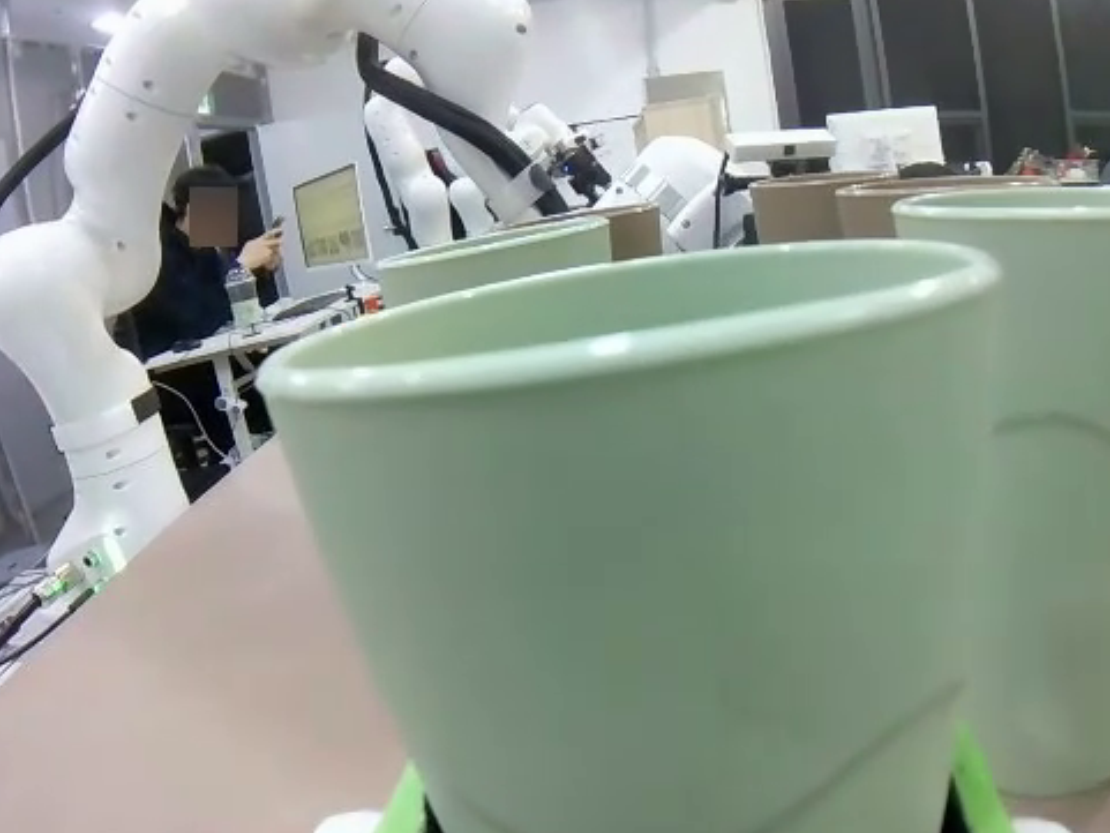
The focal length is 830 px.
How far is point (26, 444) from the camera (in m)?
3.366
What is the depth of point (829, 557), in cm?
6.1
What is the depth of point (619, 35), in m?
5.211
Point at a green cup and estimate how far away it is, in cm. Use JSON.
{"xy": [665, 568], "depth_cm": 5.9}
